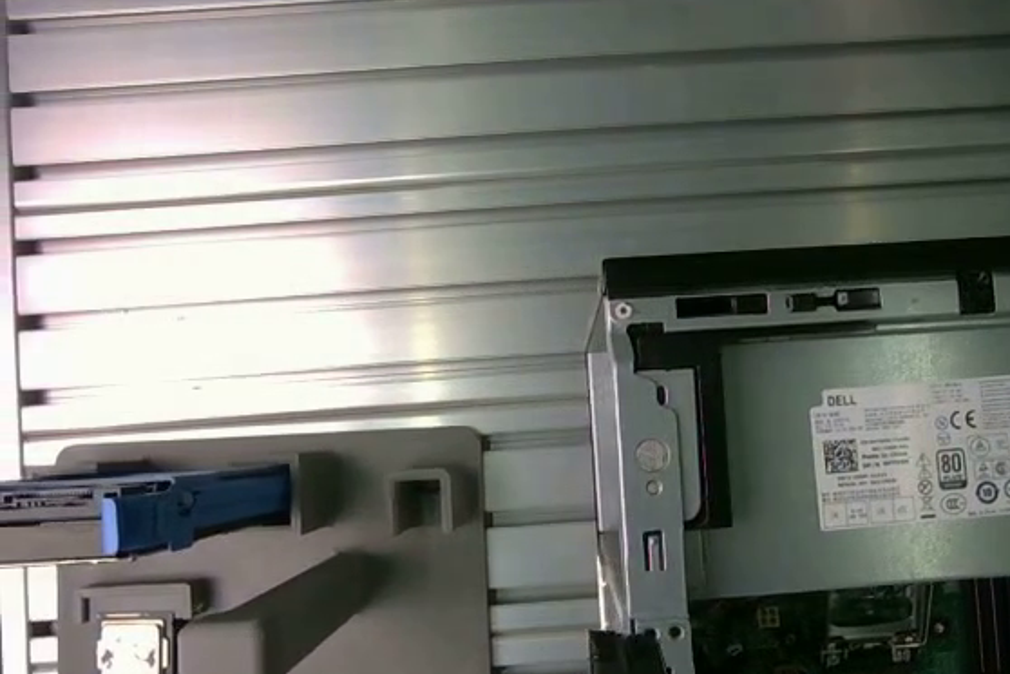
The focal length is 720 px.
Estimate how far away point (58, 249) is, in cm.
37.6
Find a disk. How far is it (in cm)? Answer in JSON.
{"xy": [152, 506], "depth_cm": 22.0}
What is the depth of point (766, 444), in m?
0.216
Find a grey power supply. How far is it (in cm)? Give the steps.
Pixel: (905, 466)
Opposite edges: (885, 330), (905, 579)
Size in the image = √((905 - 885)² + (579 - 330)²) = 250 px
Physical size ≈ 7.6 cm
Depth = focal length · physical size / size in the image = 720 · 7.6 / 250 = 21.9 cm
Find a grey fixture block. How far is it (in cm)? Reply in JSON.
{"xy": [272, 618], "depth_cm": 23.7}
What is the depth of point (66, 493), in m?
0.219
